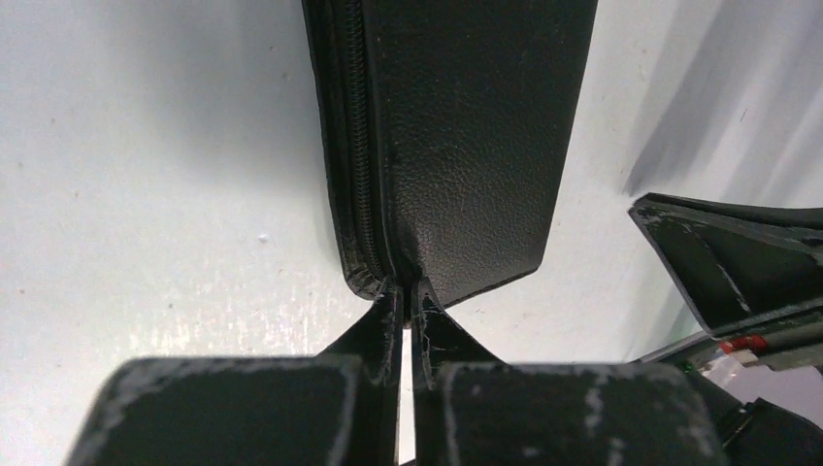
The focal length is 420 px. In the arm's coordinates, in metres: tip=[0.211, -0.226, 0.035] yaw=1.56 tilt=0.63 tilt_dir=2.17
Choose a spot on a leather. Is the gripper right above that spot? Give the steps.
Leather: pixel (478, 62)
Spot straight below the gripper: (374, 249)
Gap right in the picture ≈ 0.035 m
Gap up in the picture ≈ 0.071 m
Picture right, in the arm's axes = (cos(yaw), sin(yaw)) = (cos(1.56), sin(1.56)) = (0.011, 1.000)
Picture up, in the arm's axes = (-sin(yaw), cos(yaw)) = (-1.000, 0.011)
Move = gap right · picture right + gap up · picture up = 0.035 · (0.011, 1.000) + 0.071 · (-1.000, 0.011) = (-0.071, 0.036) m
Goal = tip + move = (0.211, -0.226) + (-0.071, 0.036) = (0.140, -0.190) m
Length of the move = √((-0.071)² + 0.036²) = 0.080 m
Lined up (within 0.02 m)? 0.080 ≥ 0.02, so no
